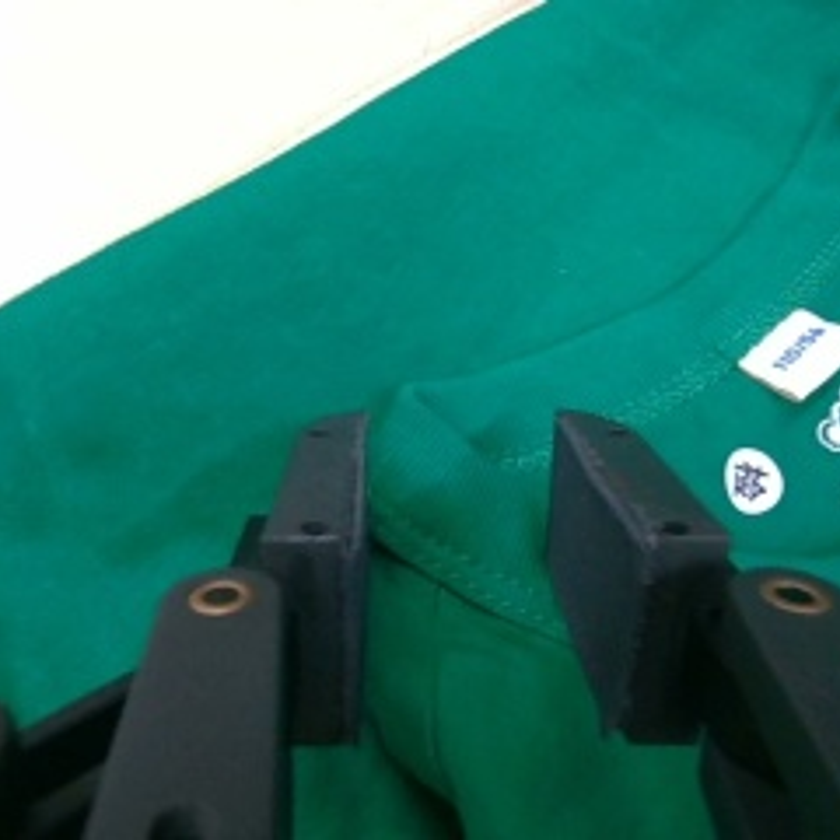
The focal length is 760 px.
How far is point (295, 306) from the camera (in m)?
0.119
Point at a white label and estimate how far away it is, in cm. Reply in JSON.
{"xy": [799, 355], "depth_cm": 12.7}
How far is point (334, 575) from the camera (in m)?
0.072
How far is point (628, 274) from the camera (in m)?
0.136
